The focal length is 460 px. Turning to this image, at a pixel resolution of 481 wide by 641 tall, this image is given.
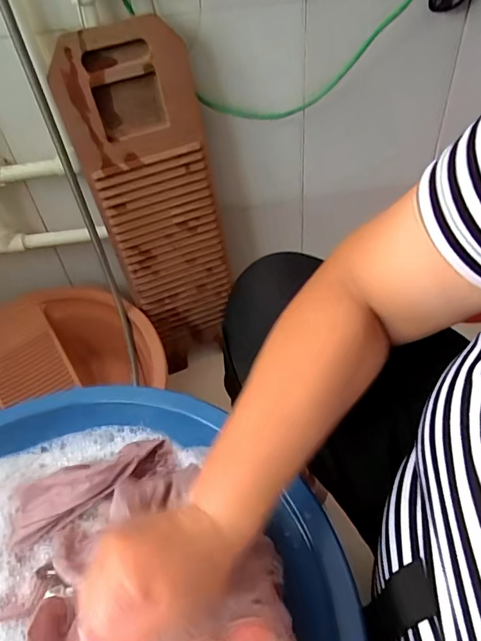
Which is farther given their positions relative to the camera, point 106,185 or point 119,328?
point 119,328

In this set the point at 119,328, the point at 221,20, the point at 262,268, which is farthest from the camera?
the point at 119,328

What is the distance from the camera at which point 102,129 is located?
691 mm

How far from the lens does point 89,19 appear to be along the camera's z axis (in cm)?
63.8

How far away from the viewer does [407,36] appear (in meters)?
0.720

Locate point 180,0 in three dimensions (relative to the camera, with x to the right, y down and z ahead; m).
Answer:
(-0.084, -0.448, 0.655)

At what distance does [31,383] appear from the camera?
0.919 metres

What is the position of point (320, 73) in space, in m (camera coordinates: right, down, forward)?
(0.130, -0.403, 0.760)

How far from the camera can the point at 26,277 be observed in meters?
1.001

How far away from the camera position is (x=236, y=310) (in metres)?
0.487

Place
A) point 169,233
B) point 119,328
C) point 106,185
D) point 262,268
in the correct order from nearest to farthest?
point 262,268
point 106,185
point 169,233
point 119,328

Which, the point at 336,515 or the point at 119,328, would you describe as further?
the point at 119,328

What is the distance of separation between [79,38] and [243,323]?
43.5 centimetres

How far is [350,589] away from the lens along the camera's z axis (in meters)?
0.354

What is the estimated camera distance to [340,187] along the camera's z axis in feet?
2.919

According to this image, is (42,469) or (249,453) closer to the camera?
(249,453)

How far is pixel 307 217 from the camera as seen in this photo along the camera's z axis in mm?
915

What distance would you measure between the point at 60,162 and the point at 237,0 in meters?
0.368

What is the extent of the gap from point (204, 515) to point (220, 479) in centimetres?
2.4

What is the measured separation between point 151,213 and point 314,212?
32.5cm

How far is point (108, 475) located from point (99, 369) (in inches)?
25.63

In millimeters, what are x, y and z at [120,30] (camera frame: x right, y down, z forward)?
(-155, -374, 603)

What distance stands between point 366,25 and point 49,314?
80.2cm
